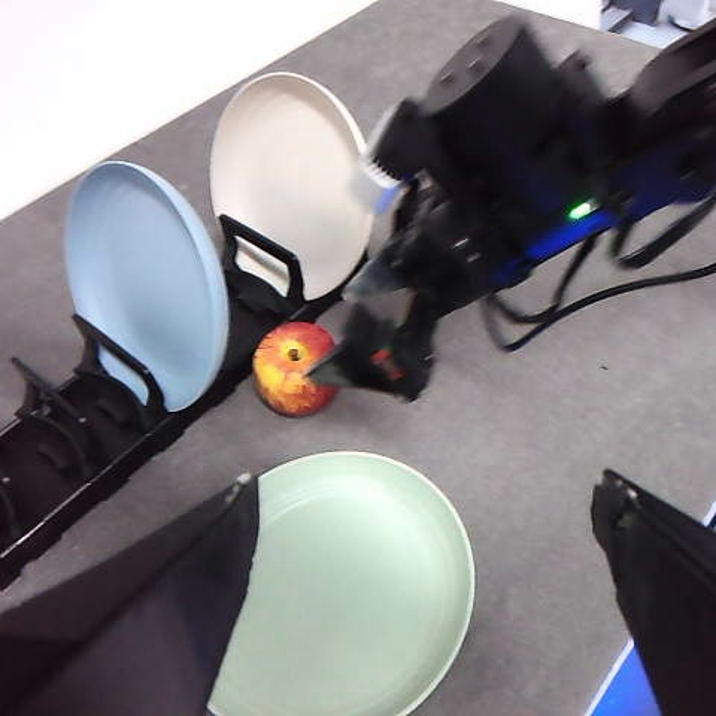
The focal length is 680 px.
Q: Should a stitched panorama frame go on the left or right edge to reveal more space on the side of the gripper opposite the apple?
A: right
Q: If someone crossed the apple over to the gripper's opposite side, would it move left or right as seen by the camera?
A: right
